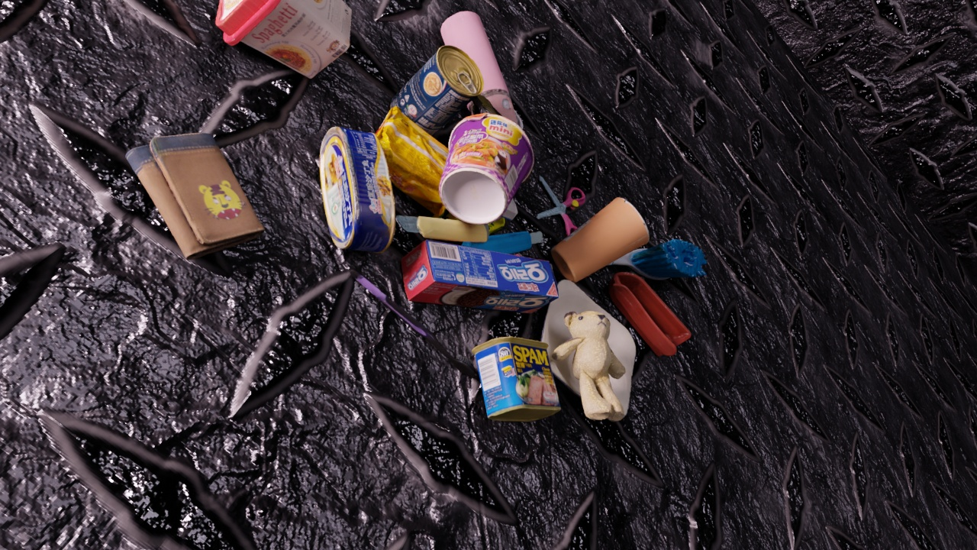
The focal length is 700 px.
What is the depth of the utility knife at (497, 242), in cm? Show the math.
Edges: (462, 245), (543, 236)
Real size across the line of sight ~ 11.0 cm
Size in the image = sqrt((543 - 462)**2 + (245 - 236)**2) = 81 px
Depth = focal length * real size / size in the image = 700 * 11.0 / 81 = 95.1 cm
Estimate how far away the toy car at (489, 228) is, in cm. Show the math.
Edges: (448, 218), (504, 218)
Real size across the line of sight ~ 7.4 cm
Size in the image = 504 - 448 = 56 px
Depth = focal length * real size / size in the image = 700 * 7.4 / 56 = 92.5 cm
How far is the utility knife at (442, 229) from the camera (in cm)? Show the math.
Edges: (398, 224), (488, 235)
Real size across the line of sight ~ 10.7 cm
Size in the image = sqrt((488 - 398)**2 + (235 - 224)**2) = 91 px
Depth = focal length * real size / size in the image = 700 * 10.7 / 91 = 82.3 cm
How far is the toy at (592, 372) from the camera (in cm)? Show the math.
Edges: (571, 312), (606, 419)
Real size across the line of sight ~ 13.9 cm
Size in the image = sqrt((606 - 571)**2 + (419 - 312)**2) = 113 px
Depth = focal length * real size / size in the image = 700 * 13.9 / 113 = 86.1 cm
